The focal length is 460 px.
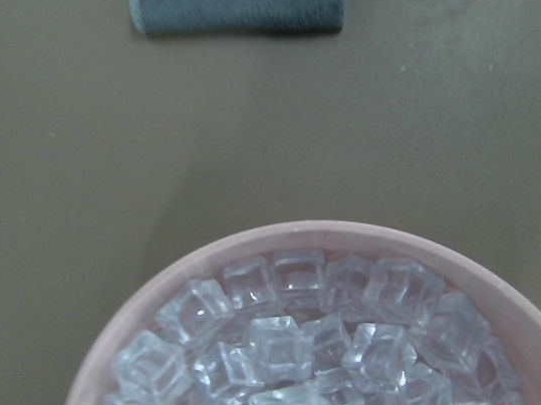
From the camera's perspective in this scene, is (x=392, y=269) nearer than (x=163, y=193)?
Yes

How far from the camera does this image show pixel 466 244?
25.7 centimetres

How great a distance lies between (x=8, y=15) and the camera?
296 millimetres

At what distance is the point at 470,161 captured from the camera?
26.0 cm

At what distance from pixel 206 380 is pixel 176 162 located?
0.130 meters

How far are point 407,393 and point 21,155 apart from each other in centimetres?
25.7

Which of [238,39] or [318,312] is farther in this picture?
[238,39]

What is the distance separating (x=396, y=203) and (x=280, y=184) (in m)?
0.066

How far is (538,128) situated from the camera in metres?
0.258

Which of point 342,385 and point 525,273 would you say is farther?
point 525,273

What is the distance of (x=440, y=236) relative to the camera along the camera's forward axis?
260 millimetres

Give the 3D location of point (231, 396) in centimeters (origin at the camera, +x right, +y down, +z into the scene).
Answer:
(-1.7, 8.5, 20.3)

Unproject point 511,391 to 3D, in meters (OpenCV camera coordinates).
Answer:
(0.097, 0.076, 0.187)

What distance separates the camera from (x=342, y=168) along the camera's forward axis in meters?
0.267

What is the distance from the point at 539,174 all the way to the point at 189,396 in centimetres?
21.5

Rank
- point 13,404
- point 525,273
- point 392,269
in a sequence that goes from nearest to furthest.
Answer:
point 392,269 < point 525,273 < point 13,404

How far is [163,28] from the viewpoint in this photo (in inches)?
10.75

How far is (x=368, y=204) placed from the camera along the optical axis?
0.264m

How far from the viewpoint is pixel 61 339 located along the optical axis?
0.277 meters

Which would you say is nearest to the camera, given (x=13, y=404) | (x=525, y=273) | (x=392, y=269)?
(x=392, y=269)

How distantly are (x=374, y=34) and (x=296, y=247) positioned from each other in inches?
5.80

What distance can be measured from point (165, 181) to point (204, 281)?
9.8 cm

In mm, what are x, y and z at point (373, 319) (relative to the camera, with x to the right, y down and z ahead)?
(45, 51, 202)
